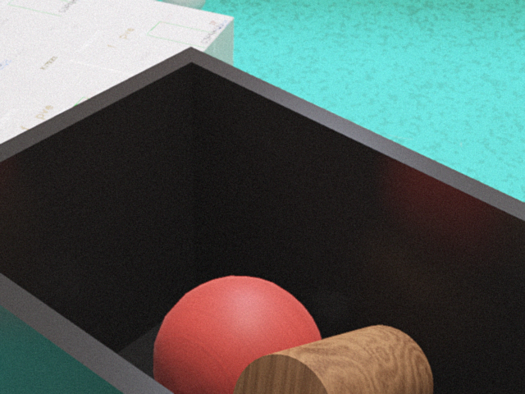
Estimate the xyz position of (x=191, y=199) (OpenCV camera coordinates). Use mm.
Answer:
(-41, 2, 649)

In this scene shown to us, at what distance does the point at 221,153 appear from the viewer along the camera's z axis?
614mm

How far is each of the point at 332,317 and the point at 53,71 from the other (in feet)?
1.01

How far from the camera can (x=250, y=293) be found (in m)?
0.50

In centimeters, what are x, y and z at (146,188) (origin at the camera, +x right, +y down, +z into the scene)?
(-6.3, -0.5, 61.2)

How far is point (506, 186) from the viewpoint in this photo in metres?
0.80

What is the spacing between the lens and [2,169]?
0.52m

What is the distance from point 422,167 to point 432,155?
31.4 cm

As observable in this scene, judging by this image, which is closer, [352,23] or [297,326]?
[297,326]

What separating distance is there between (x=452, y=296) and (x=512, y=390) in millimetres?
54

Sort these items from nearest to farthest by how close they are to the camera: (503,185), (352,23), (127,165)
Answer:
1. (127,165)
2. (503,185)
3. (352,23)

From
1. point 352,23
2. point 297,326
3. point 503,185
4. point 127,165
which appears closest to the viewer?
point 297,326

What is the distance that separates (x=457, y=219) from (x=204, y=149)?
0.538 ft

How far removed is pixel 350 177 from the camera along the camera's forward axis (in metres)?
0.55

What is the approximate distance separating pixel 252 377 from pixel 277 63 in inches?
20.71

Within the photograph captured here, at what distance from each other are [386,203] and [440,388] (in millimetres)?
106

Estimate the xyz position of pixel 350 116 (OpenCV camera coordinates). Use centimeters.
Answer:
(6.8, -6.3, 87.4)

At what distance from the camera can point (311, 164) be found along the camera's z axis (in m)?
0.57

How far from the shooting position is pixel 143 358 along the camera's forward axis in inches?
25.70

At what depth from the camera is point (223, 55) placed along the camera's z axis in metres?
0.88

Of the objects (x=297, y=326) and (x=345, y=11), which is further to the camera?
(x=345, y=11)

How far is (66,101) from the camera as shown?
2.530ft
